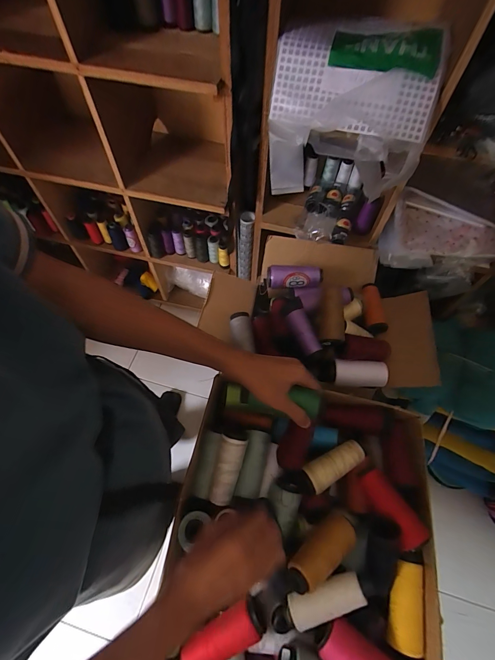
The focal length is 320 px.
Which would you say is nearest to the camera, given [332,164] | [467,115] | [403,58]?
[403,58]

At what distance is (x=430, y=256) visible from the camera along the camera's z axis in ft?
2.920

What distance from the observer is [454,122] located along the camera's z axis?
0.637 meters

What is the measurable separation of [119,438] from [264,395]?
0.175 metres

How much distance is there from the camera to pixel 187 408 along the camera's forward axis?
1334 mm

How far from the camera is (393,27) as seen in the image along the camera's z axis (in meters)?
0.637

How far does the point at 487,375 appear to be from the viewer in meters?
0.884

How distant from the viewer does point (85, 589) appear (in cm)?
30.2

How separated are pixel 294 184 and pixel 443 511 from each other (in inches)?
49.87

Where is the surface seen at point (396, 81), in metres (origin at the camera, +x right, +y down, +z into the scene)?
(0.272, -0.453, 0.584)

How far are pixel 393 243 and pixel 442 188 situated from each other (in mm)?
262

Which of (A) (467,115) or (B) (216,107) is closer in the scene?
(A) (467,115)

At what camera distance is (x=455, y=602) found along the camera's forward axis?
103.6 centimetres

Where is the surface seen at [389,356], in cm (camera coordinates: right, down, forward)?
(28.4, 5.3, 64.0)

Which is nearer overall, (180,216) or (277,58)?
(277,58)

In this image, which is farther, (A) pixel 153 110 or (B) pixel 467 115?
(A) pixel 153 110

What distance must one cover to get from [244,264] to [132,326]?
0.861 meters

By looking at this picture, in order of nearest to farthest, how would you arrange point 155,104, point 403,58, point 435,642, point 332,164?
point 435,642
point 403,58
point 332,164
point 155,104

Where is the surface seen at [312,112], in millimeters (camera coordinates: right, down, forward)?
(126, -424, 625)

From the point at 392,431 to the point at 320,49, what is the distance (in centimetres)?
69.0

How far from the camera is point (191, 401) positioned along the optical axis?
134.7 cm

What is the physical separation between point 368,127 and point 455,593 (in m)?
1.392

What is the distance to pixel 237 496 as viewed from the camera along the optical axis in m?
0.483
